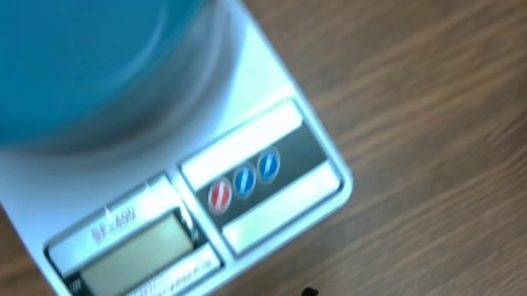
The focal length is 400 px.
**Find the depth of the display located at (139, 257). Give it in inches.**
Roughly 7.5 inches.

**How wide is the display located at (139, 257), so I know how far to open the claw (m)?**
Around 0.020 meters, I'd say.

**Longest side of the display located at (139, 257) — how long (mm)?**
52 millimeters end to end.

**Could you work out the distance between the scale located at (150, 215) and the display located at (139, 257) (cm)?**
Roughly 2.1 centimeters.

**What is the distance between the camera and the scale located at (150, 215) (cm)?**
Approximately 19.1 centimeters.

